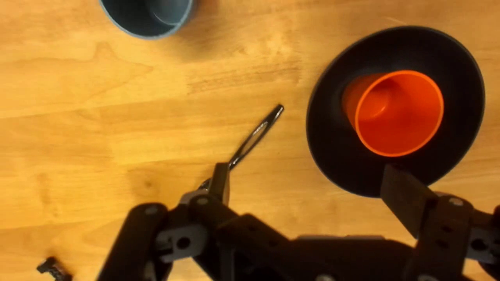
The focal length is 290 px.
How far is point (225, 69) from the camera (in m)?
0.329
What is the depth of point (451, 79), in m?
0.286
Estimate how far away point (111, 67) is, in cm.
32.9
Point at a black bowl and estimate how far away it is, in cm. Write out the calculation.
Position in the image: (414, 48)
Edge pixels: (306, 131), (483, 88)
Span in the image = sqrt((483 - 306)^2 + (131 - 88)^2) = 182 px
Physical span ≈ 16.5 cm
Depth = focal length * physical span / span in the image = 290 * 16.5 / 182 = 26.3 cm
